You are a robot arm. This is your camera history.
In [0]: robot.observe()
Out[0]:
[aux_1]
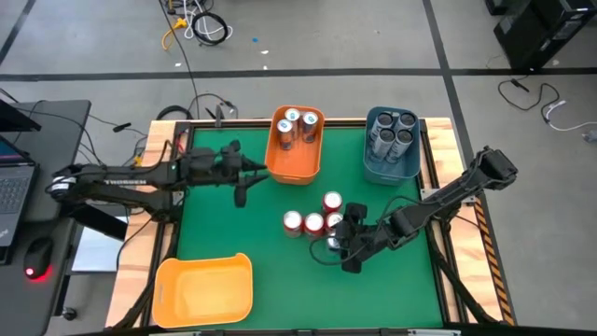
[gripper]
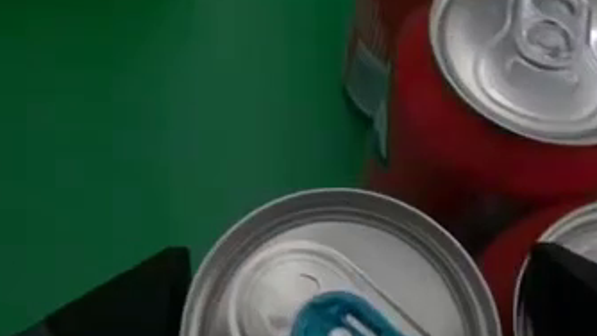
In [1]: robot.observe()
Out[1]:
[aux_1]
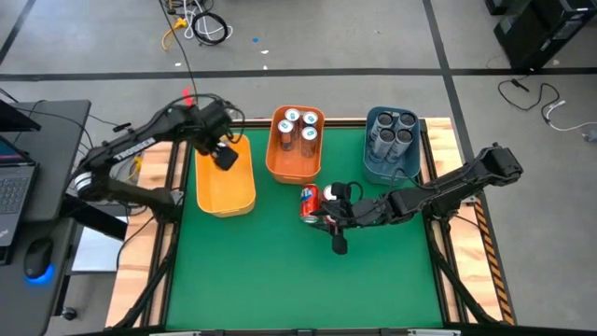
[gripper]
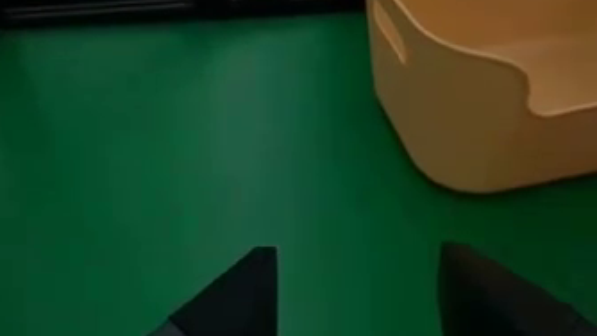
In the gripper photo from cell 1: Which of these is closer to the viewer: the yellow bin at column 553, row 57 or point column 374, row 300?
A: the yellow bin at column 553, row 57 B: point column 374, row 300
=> B
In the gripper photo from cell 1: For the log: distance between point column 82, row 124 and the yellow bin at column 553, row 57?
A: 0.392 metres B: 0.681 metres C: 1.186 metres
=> A
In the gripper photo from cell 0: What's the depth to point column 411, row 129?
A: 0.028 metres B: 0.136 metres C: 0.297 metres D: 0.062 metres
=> B
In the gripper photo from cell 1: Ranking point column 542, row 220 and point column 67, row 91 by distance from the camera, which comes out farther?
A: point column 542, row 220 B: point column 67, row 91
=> B
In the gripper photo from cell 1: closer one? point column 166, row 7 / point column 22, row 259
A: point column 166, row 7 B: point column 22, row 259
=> B
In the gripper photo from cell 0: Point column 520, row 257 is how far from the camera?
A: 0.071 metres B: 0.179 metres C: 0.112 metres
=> C
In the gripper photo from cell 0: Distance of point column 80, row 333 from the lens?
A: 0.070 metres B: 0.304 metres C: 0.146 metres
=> A
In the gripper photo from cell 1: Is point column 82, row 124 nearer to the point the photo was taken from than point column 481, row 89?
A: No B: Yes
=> A
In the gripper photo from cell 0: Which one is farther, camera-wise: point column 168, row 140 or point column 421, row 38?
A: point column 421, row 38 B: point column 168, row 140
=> B
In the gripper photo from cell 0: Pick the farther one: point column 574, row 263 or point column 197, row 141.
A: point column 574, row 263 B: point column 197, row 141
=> B
